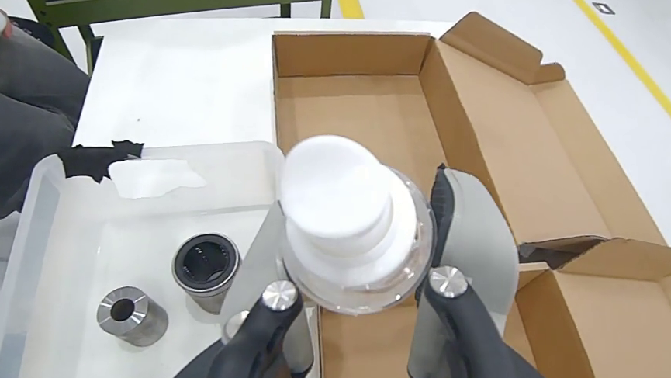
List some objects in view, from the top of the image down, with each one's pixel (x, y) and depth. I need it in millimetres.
- metal cylinder: [205, 266]; 324 mm
- metal cylinder: [129, 314]; 300 mm

